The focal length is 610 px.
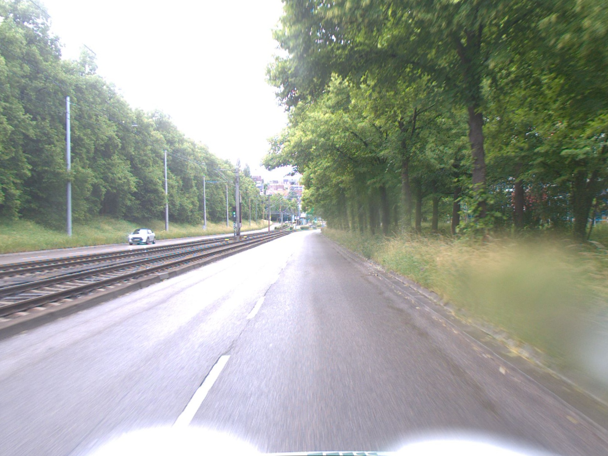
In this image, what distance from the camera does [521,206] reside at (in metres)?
30.6

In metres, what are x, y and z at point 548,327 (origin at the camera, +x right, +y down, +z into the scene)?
(2.71, 1.05, 6.71)

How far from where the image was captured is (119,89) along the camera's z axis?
71.5 m

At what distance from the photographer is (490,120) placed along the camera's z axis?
1488 centimetres

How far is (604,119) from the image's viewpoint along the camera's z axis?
14.5 m

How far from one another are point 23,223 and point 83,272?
30.4 meters

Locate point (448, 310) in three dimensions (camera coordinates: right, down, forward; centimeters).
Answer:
(249, 135, 1050)

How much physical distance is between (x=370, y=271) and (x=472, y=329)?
39.8 feet

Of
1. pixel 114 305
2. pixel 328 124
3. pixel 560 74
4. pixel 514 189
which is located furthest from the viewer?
pixel 514 189

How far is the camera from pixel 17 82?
48706 mm

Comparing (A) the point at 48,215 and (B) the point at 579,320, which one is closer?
(B) the point at 579,320

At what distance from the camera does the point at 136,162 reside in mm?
76664

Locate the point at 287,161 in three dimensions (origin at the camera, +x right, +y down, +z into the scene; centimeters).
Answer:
(-79, -312, 3025)

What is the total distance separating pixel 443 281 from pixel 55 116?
148ft

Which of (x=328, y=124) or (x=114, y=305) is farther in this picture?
(x=328, y=124)

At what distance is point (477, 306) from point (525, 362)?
2288mm

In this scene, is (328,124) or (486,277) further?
(328,124)

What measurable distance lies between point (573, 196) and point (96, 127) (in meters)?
45.9

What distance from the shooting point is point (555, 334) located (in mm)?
5627

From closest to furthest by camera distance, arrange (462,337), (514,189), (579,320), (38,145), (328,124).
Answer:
(579,320) → (462,337) → (328,124) → (514,189) → (38,145)

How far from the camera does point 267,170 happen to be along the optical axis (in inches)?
1221

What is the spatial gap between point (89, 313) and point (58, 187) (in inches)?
1626

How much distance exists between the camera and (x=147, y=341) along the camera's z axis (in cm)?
815
